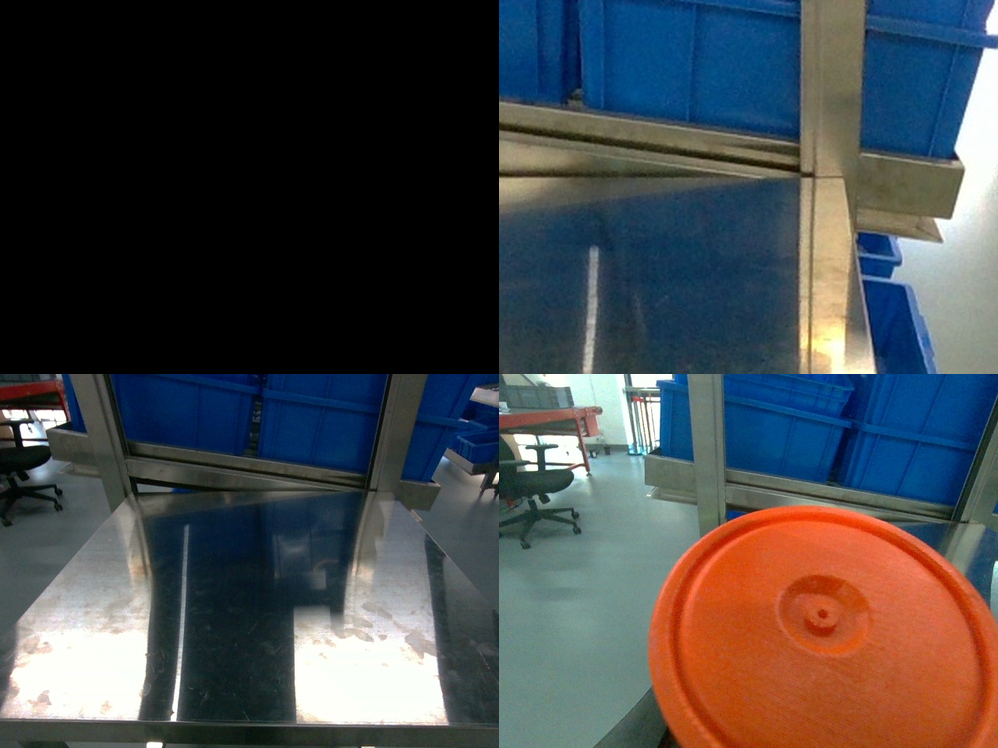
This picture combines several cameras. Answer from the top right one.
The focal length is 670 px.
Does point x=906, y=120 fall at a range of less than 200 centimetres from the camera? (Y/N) Y
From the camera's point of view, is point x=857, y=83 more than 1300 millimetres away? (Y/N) N
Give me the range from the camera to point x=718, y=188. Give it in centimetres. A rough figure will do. 73 centimetres
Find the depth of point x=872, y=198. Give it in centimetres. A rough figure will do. 83 centimetres
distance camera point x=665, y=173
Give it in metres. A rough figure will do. 0.78 metres
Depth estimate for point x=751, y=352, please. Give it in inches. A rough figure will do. 18 inches
